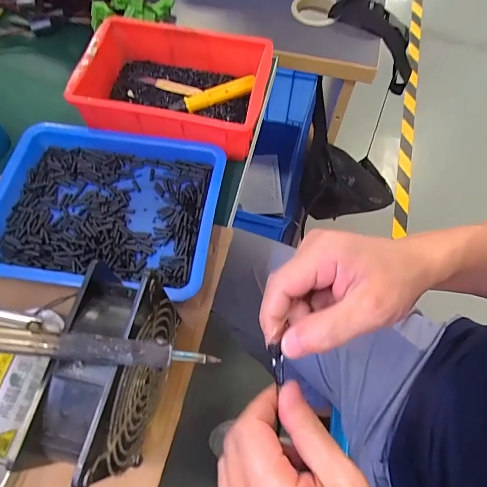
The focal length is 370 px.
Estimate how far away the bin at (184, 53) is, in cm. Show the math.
Edges: (80, 59), (263, 102)
Actual size ≈ 21.3 cm
Apparent size = √((263 - 80)² + (102 - 59)²) = 188 px
Depth = focal length × actual size / apparent size = 370 × 21.3 / 188 = 41.9 cm
